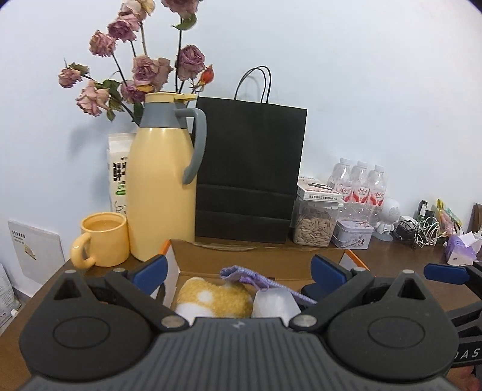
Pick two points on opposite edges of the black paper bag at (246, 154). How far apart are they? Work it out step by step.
Actual size ≈ 33.0 cm
Endpoints: (238, 239), (252, 102)
Size in pixels = √((252 − 238)² + (239 − 102)²) = 138 px
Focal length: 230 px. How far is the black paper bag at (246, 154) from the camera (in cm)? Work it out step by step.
Depth = focal length × actual size ÷ size in pixels = 230 × 33.0 ÷ 138 = 55.0 cm
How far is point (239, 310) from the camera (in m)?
0.270
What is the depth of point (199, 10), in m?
0.473
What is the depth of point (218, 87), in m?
0.554
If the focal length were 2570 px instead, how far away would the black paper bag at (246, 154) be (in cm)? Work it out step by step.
Depth = focal length × actual size ÷ size in pixels = 2570 × 33.0 ÷ 138 = 614.6 cm
